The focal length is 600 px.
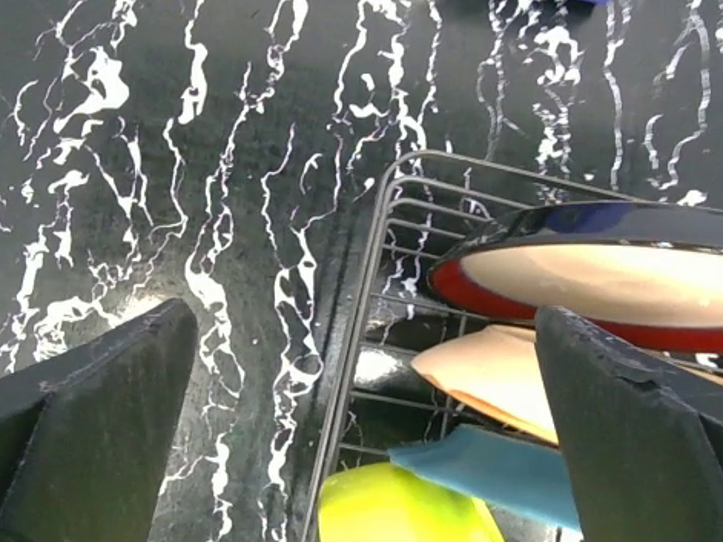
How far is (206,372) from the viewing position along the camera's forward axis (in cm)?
36.3

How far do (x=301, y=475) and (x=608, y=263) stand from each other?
219 millimetres

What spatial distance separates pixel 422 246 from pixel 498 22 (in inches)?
6.59

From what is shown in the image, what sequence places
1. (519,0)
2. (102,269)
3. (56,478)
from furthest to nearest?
(519,0) → (102,269) → (56,478)

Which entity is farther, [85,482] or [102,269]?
[102,269]

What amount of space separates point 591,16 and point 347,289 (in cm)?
26.4

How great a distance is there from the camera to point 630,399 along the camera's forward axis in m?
0.098

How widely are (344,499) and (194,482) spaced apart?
5.38 inches

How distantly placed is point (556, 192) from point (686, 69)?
0.144m

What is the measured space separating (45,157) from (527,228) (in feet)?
0.941

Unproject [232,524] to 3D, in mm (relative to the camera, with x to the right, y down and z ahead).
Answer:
(-76, 149, 361)

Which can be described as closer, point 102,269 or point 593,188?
point 102,269

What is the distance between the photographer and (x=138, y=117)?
365mm

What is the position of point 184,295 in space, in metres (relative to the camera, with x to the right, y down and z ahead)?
(-0.106, 0.014, 0.364)

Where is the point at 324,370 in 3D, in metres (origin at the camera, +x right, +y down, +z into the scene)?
(-0.023, 0.061, 0.374)

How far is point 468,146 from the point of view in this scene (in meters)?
0.396

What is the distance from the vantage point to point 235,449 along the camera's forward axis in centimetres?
36.3

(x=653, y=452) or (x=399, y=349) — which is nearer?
(x=653, y=452)

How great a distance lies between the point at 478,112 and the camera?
398 mm

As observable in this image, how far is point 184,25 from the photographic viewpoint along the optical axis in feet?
1.223

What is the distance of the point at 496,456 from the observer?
243mm

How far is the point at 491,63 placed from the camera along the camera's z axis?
0.402 metres

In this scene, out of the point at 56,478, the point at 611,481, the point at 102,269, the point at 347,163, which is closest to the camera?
the point at 56,478
